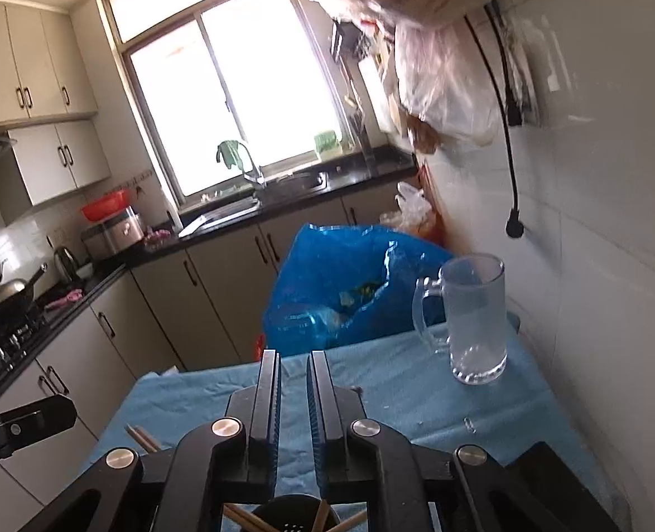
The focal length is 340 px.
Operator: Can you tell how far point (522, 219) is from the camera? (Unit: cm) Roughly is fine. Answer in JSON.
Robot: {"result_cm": 56}
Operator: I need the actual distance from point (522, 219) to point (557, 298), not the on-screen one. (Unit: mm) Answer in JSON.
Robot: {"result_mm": 157}
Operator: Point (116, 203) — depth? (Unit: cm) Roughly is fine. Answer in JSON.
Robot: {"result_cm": 169}
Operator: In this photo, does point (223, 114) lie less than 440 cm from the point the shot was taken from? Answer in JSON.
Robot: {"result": true}
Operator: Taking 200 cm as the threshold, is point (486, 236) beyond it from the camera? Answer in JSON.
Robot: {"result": false}
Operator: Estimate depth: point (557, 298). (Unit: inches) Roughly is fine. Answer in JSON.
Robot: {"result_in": 19}
